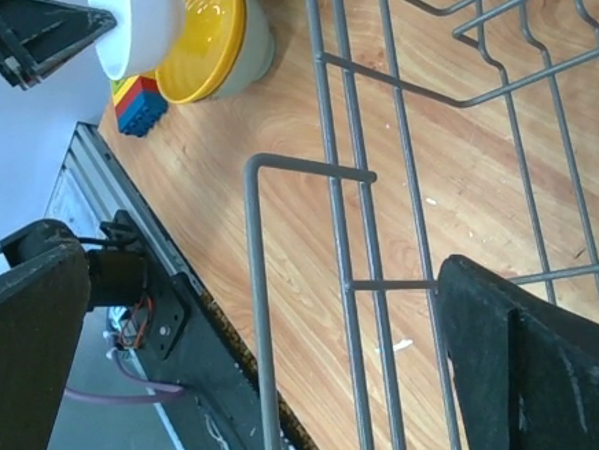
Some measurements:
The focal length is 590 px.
With the gripper as reference, the yellow bowl seen at (216, 28) sits to the left.
I need to move sideways to line up with the white bowl seen at (136, 0), and the move is 0.098 m left.
